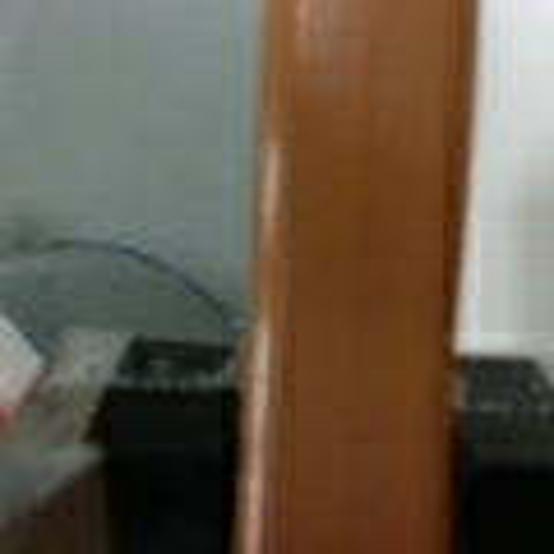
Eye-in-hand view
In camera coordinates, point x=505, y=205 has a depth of 165mm.
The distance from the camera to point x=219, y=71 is 225mm.
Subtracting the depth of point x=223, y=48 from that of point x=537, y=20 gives -66mm.
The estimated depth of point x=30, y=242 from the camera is 282mm.
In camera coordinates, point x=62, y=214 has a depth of 270mm.
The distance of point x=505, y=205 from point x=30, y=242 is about 195mm.
